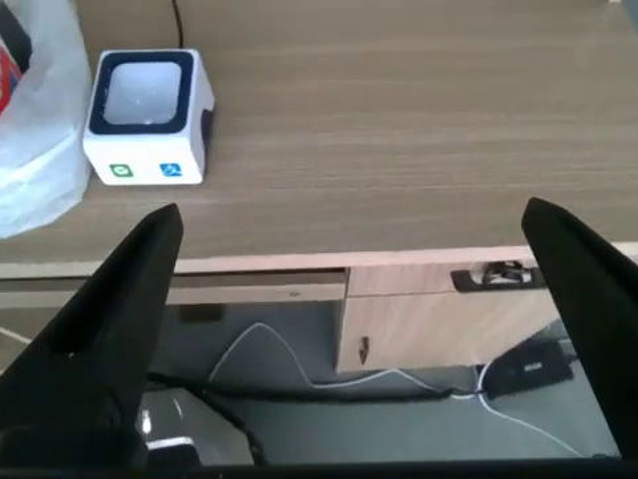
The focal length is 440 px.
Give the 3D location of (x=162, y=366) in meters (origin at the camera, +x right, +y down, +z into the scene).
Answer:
(-0.376, 0.306, 1.044)

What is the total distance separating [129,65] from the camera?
1.307ft

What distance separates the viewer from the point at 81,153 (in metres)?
0.379

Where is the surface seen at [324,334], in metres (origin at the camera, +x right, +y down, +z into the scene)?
(0.016, 0.237, 1.087)

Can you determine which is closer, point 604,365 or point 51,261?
point 604,365

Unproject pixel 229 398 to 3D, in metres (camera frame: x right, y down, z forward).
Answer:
(-0.211, 0.375, 1.022)

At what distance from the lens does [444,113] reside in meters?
0.467

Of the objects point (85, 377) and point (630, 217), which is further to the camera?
point (630, 217)

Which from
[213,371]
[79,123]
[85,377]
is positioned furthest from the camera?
[213,371]

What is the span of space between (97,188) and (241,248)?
0.156 m

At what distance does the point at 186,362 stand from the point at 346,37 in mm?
827

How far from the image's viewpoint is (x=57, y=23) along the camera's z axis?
0.402 metres

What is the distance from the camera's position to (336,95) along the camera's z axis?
1.562ft

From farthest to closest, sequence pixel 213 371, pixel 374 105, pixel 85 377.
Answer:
pixel 213 371
pixel 374 105
pixel 85 377

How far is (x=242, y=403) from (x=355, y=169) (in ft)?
2.546

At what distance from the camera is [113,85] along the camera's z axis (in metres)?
0.390

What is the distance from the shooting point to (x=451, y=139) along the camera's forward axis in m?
0.452

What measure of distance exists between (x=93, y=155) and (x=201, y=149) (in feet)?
0.304

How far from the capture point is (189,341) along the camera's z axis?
1.058 metres

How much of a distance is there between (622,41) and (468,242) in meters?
0.359

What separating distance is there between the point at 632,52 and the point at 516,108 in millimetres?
184

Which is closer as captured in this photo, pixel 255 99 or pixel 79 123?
pixel 79 123

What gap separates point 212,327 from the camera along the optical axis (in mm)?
1071
